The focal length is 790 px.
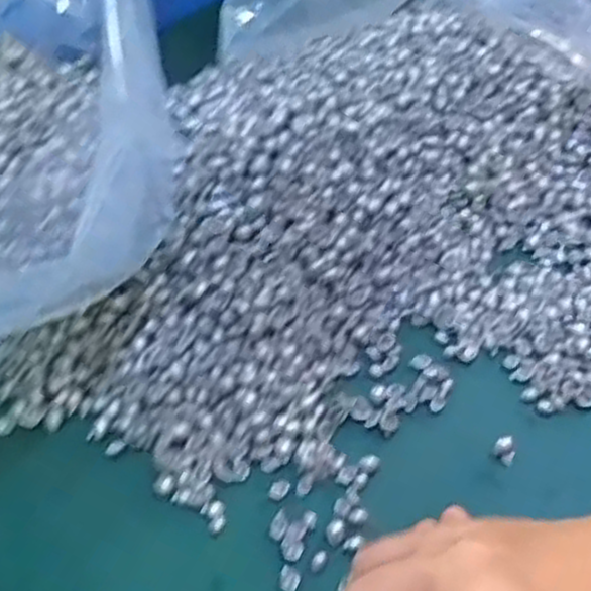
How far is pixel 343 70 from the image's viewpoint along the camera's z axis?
1.681 feet

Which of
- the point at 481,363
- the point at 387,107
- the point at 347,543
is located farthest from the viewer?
the point at 387,107

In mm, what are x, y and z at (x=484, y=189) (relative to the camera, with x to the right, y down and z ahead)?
(121, -68, 489)

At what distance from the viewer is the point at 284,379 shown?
1.487ft

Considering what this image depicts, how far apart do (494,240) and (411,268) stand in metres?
0.061

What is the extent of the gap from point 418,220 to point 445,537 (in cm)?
23.1

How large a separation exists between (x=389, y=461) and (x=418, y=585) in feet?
0.458

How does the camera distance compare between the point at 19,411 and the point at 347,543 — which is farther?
the point at 19,411

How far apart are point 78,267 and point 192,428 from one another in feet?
0.347

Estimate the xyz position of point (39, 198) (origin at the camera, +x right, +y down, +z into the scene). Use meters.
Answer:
(-0.133, -0.052, 0.451)

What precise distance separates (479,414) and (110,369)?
0.690 ft

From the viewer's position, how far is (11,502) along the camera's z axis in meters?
0.451

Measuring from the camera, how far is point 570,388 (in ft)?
1.405

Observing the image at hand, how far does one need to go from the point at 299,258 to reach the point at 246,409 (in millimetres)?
95

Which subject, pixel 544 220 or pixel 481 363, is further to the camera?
pixel 544 220

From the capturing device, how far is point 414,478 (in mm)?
419

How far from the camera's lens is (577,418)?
42.2cm

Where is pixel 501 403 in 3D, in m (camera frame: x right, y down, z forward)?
(0.117, 0.062, 0.435)

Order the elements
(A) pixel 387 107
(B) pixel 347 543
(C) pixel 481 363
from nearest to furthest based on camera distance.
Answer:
(B) pixel 347 543
(C) pixel 481 363
(A) pixel 387 107

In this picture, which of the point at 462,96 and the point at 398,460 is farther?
the point at 462,96

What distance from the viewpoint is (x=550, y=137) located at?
1.659ft

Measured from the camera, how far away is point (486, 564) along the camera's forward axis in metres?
0.281

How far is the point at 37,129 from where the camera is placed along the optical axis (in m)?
0.470
